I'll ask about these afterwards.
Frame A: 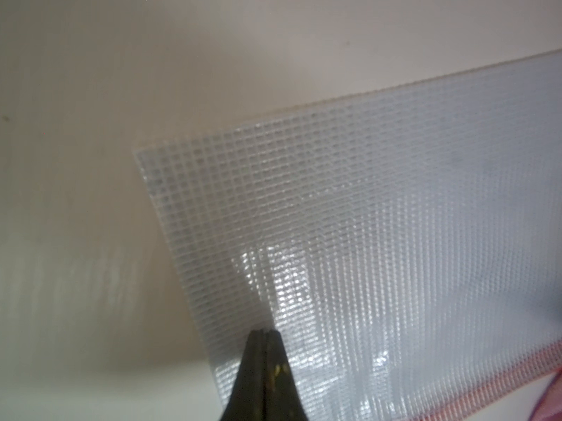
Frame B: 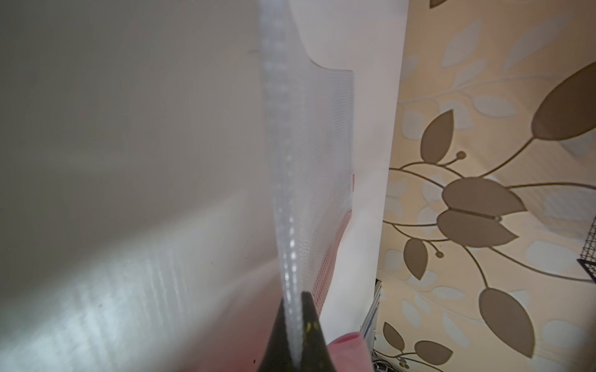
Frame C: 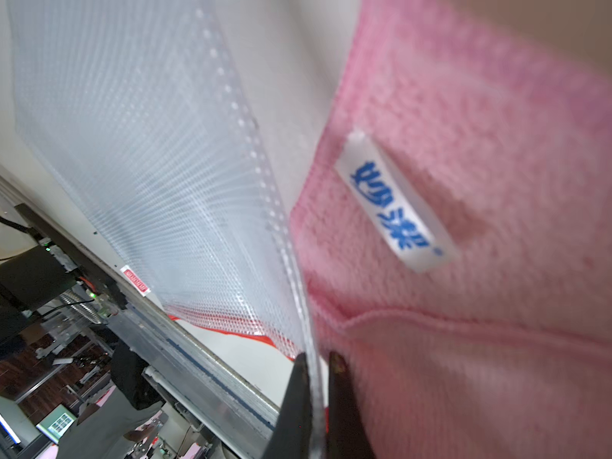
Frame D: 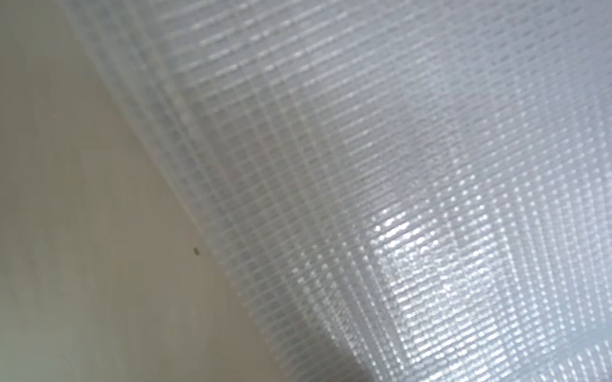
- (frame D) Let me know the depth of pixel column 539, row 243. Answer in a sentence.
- The camera's distance to pixel column 539, row 243 comes out to 7.6 cm.
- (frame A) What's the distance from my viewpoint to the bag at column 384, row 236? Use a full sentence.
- The bag at column 384, row 236 has a depth from the camera of 10.0 cm.
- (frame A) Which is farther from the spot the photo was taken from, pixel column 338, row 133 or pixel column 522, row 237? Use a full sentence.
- Between pixel column 338, row 133 and pixel column 522, row 237, the one lying at greater depth is pixel column 522, row 237.
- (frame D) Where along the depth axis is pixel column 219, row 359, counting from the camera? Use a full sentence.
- As far as I can tell, pixel column 219, row 359 is 8.6 cm from the camera.
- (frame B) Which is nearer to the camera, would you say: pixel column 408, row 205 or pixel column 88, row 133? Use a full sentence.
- When pixel column 408, row 205 and pixel column 88, row 133 are compared by distance to the camera, the closer is pixel column 88, row 133.
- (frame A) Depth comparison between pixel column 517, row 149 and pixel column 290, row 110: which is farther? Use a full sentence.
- Of pixel column 517, row 149 and pixel column 290, row 110, the more remote from the camera is pixel column 517, row 149.
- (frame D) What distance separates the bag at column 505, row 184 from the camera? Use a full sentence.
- The distance between the lens and the bag at column 505, row 184 is 7.3 cm.
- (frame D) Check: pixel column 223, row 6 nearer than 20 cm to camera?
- Yes.
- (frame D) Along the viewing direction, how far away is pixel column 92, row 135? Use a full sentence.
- The distance from the camera to pixel column 92, row 135 is 7.4 cm.
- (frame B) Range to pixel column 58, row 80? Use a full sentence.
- The camera is separated from pixel column 58, row 80 by 6.5 cm.
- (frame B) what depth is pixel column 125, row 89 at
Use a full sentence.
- Pixel column 125, row 89 has a depth from the camera of 7.8 cm.
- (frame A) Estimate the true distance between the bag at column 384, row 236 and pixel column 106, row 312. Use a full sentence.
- The real-world distance between the bag at column 384, row 236 and pixel column 106, row 312 is approximately 10.6 cm.
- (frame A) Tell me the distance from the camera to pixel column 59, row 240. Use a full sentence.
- The camera is separated from pixel column 59, row 240 by 6.5 cm.
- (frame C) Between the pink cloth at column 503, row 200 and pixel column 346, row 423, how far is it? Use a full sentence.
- The real-world distance between pixel column 346, row 423 and the pink cloth at column 503, row 200 is approximately 5.7 cm.
